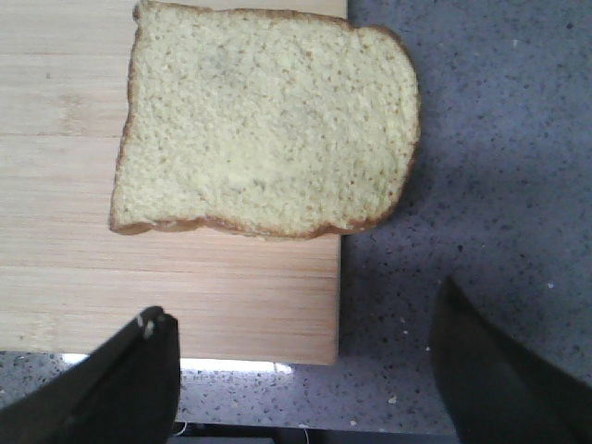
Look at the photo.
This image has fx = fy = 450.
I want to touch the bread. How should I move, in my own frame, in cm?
The bread is 1.4 centimetres to the left, 3.3 centimetres up and 12.0 centimetres forward.
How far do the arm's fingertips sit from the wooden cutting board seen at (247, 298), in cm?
Around 11.0 centimetres, I'd say.
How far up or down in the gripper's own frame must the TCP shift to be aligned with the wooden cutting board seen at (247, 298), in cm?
For the arm to point straight at the wooden cutting board seen at (247, 298), its up/down shift in the gripper frame is 4.7 centimetres down.
